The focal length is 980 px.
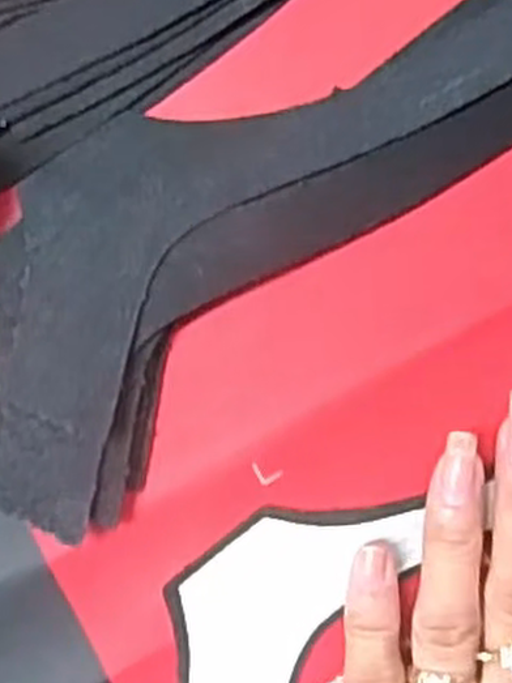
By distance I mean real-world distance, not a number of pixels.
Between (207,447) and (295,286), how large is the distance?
48mm

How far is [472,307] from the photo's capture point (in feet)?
0.836

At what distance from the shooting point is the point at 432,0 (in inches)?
9.76

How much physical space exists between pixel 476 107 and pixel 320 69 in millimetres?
41

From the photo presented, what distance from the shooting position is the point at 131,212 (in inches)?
9.73

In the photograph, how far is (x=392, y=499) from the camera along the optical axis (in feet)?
0.847

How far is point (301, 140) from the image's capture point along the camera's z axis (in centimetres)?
24.5

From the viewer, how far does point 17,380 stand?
9.93 inches

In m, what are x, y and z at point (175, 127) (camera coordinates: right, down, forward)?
(-0.020, -0.055, 0.248)

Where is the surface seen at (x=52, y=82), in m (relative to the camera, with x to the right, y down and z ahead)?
(-0.052, -0.067, 0.252)

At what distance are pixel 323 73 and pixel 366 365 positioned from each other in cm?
7.7

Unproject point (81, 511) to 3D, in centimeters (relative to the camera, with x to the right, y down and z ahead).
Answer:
(-4.4, 4.2, 25.4)

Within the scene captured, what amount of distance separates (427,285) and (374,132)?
0.139 feet

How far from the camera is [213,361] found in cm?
25.9

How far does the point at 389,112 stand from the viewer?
0.242 m

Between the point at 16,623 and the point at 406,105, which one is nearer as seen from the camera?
the point at 406,105

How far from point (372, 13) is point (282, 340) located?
0.088m

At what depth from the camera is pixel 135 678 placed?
0.263 m

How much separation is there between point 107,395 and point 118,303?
23mm
